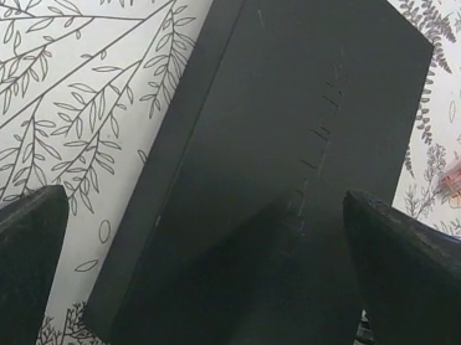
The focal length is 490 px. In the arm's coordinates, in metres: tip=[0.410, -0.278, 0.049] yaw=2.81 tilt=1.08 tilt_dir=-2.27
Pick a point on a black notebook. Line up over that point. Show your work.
Black notebook: at (226, 279)
Where the gripper would land: (201, 199)
Gap right in the picture ~ 0.010 m
Gap up in the picture ~ -0.025 m
Picture right, in the arm's axes = (cos(yaw), sin(yaw)) = (cos(2.81), sin(2.81)) = (-0.946, 0.326)
Picture up, in the arm's axes = (-sin(yaw), cos(yaw)) = (-0.326, -0.946)
Move = gap right * picture right + gap up * picture up = 0.010 * (-0.946, 0.326) + (-0.025) * (-0.326, -0.946) = (-0.001, 0.027) m
Goal = tip + move = (0.410, -0.278) + (-0.001, 0.027) = (0.409, -0.251) m
Length of the move = sqrt((-0.001)**2 + 0.027**2) = 0.027 m
Lined up to begin with (within 0.02 m)? 0.027 >= 0.02, so no
